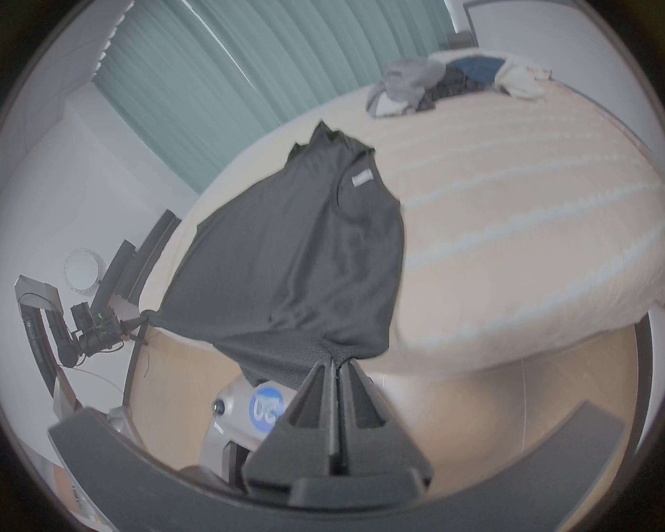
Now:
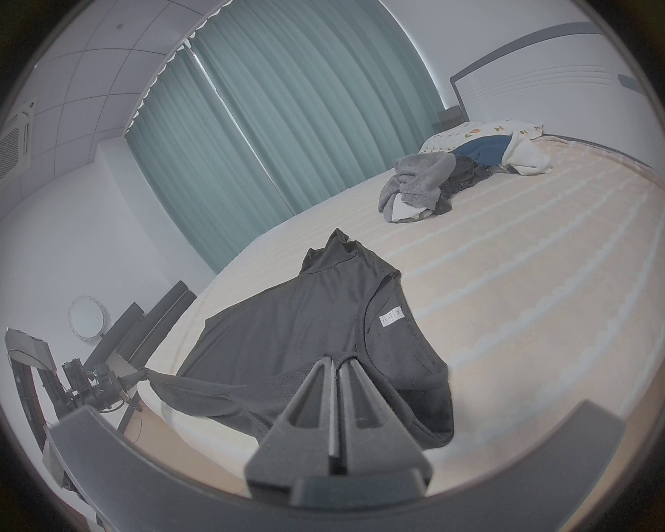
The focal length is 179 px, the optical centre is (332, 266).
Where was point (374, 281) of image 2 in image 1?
[351, 157]
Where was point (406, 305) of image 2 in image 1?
[376, 171]
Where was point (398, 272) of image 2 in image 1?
[373, 150]
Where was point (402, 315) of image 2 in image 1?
[371, 177]
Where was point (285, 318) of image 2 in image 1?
[270, 197]
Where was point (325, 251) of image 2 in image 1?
[309, 143]
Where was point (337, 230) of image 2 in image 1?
[321, 122]
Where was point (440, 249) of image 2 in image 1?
[414, 135]
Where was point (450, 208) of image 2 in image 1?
[433, 108]
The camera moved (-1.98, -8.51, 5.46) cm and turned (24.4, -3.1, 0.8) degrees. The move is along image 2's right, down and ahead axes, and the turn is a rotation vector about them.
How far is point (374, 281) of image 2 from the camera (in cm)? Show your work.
Match in image 1: (351, 157)
Lens distortion: too large to triangulate
Depth by eye ≈ 29.6 cm
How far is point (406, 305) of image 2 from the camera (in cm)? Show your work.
Match in image 1: (376, 171)
Lens distortion: too large to triangulate
Depth by eye ≈ 22.7 cm
